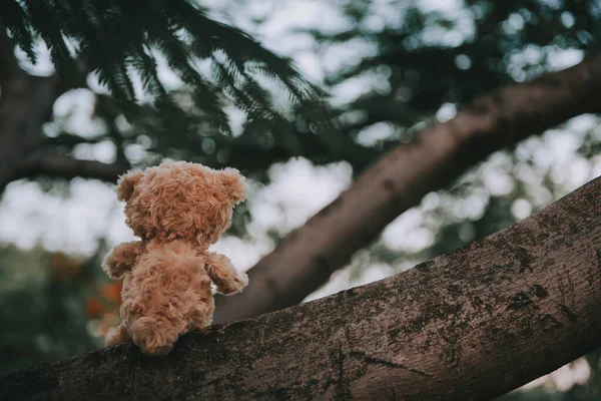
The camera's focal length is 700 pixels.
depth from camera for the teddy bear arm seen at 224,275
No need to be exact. 791 mm
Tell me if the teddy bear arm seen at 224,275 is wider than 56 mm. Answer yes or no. no
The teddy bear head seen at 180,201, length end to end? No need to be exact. 143 mm
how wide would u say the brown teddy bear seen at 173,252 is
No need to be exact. 149 mm
